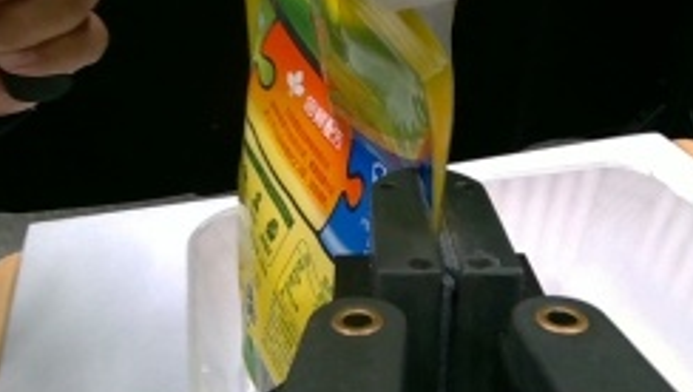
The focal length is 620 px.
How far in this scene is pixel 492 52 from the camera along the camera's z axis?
1150 mm

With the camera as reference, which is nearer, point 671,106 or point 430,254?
point 430,254

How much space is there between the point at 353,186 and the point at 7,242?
4.943 feet

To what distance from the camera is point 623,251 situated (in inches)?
13.03

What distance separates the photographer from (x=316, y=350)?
6.5 cm

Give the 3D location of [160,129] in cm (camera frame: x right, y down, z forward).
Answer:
(-30.5, -11.1, 102.7)

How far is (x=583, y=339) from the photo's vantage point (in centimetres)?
6.7

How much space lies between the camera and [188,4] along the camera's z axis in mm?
906

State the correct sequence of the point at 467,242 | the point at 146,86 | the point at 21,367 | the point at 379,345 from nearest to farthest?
the point at 379,345 → the point at 467,242 → the point at 21,367 → the point at 146,86

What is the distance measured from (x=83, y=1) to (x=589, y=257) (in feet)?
0.925

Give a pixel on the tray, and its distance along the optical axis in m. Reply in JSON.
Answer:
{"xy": [651, 262], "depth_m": 0.315}

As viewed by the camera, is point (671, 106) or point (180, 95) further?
point (671, 106)

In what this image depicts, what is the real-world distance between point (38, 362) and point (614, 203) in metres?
0.314

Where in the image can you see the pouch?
[319,120]

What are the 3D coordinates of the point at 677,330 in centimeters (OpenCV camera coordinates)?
(16.6, 6.8, 30.5)

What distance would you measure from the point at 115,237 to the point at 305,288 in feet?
0.911

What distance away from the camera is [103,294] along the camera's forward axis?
0.366 m

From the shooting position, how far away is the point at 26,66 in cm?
22.7

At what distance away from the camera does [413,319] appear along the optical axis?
0.079m
